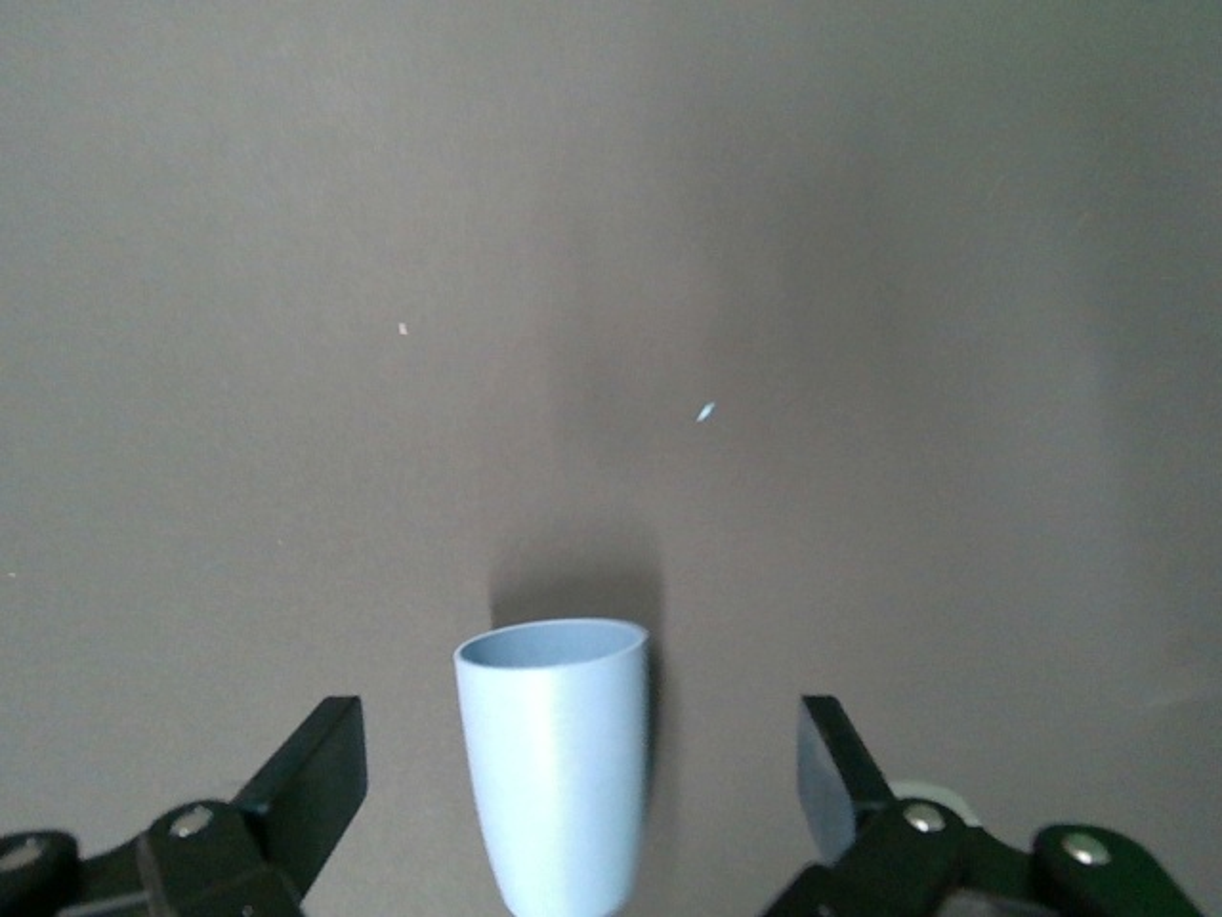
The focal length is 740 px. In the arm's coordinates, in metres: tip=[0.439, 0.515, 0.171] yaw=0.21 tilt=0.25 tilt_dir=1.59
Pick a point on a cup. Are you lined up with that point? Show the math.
Cup: pixel (554, 692)
Going straight down, the gripper lands at: (571, 641)
Error right in the image ≈ -0.007 m
Error up in the image ≈ -0.014 m
Image right, in the arm's axes = (cos(yaw), sin(yaw)) = (cos(0.21), sin(0.21)) = (0.978, 0.208)
Image up, in the arm's axes = (-sin(yaw), cos(yaw)) = (-0.208, 0.978)
Move = error right * image right + error up * image up = -0.007 * (0.978, 0.208) + (-0.014) * (-0.208, 0.978) = (-0.004, -0.015) m
Target = tip + move = (0.439, 0.515) + (-0.004, -0.015) = (0.435, 0.500) m
Distance to move = sqrt((-0.004)^2 + (-0.015)^2) = 0.016 m
Lined up (within 0.02 m)? 0.016 < 0.02, so yes
